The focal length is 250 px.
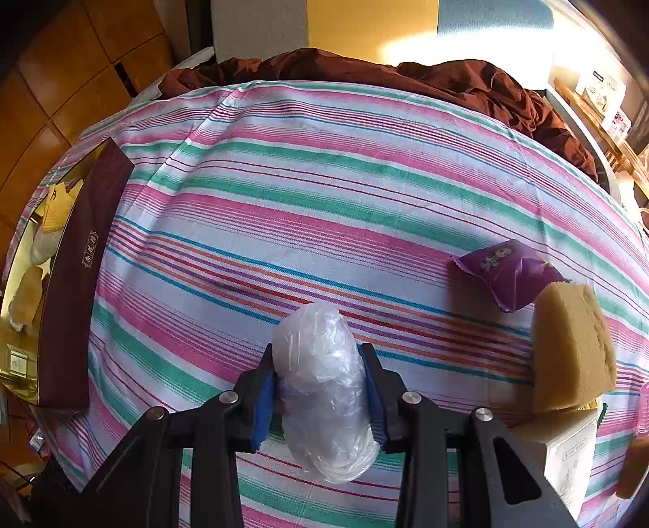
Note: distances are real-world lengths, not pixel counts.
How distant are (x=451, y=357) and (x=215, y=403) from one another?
0.388 ft

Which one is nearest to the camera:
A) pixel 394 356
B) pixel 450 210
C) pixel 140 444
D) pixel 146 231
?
pixel 140 444

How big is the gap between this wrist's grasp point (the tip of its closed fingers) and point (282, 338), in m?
0.036

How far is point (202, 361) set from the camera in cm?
12.7

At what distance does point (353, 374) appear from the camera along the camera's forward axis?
93 millimetres

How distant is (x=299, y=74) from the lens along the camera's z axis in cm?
24.3

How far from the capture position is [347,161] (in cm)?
17.4

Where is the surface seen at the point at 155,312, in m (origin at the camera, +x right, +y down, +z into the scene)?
(-0.108, 0.019, 0.139)

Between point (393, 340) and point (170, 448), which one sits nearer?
point (170, 448)

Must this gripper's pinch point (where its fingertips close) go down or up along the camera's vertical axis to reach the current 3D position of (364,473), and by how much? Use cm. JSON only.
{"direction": "down", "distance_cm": 6.1}

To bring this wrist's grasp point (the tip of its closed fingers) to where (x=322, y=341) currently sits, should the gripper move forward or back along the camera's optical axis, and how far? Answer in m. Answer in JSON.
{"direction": "back", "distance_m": 0.034}

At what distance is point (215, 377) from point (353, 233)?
117mm

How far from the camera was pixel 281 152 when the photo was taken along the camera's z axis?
18.3 centimetres

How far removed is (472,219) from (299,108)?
0.189 meters

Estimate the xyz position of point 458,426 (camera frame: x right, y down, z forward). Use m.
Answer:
(0.047, 0.048, 0.064)

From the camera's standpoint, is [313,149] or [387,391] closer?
[387,391]

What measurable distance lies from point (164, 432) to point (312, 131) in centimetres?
22.9

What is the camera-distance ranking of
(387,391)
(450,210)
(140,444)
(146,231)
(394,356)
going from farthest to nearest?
(146,231), (450,210), (394,356), (387,391), (140,444)

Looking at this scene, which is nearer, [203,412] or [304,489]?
[203,412]

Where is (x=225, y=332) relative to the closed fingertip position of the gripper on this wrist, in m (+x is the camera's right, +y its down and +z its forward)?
(-0.054, -0.009, 0.003)

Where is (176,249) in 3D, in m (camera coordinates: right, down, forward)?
(-0.102, -0.024, 0.155)

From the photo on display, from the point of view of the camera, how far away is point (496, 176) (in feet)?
0.538

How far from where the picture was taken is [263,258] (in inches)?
5.82

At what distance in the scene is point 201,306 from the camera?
0.456 ft

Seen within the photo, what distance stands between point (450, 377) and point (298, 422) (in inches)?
3.32

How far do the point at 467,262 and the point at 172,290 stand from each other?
0.186m

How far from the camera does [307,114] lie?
19.9 cm
